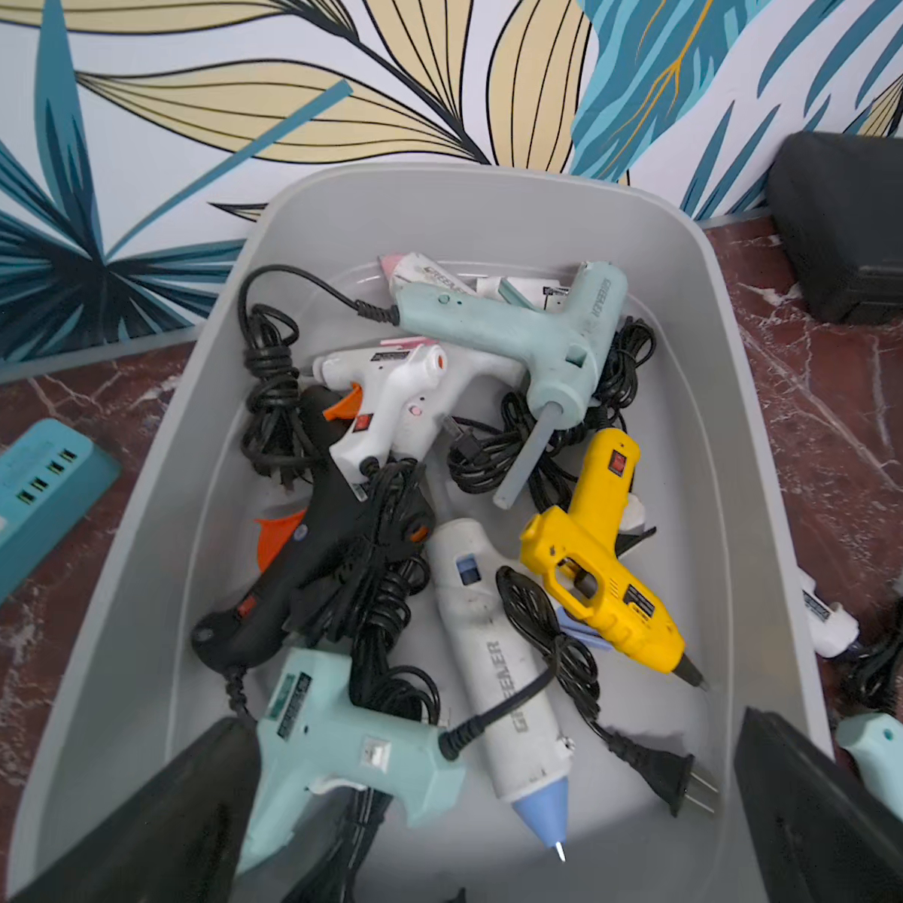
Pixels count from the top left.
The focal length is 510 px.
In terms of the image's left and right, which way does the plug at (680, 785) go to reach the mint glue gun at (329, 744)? left
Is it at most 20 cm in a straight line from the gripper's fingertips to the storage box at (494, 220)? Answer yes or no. no
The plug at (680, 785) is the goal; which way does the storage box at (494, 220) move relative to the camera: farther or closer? closer
